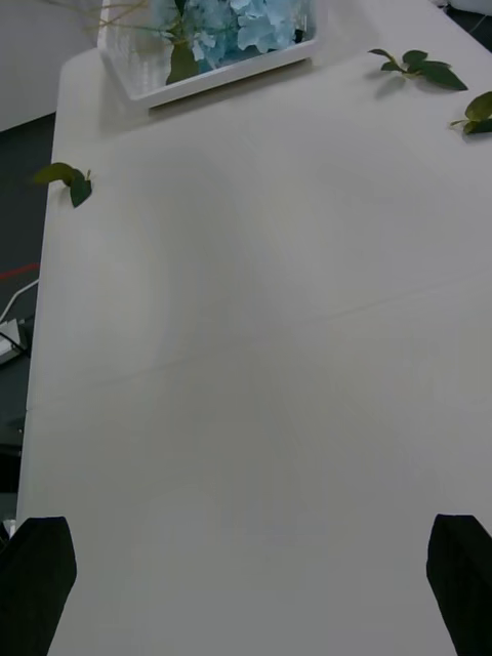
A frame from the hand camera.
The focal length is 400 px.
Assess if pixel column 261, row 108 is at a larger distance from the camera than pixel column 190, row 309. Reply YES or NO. YES
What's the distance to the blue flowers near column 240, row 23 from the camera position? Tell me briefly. 64.7 cm.
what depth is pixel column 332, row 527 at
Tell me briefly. 33.3 cm from the camera.
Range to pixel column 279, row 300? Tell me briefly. Close to 45.7 cm.
